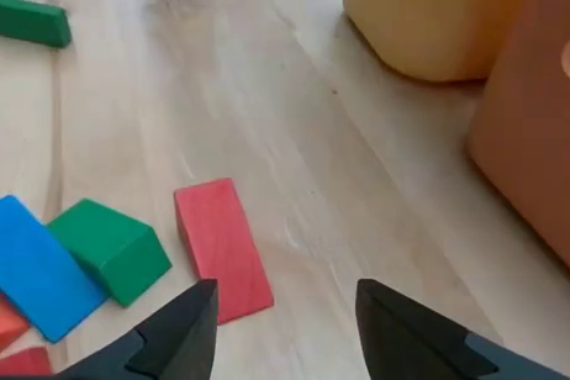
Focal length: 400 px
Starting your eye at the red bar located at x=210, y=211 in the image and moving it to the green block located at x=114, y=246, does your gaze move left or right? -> Left.
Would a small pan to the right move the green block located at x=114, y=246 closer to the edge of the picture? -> Yes.
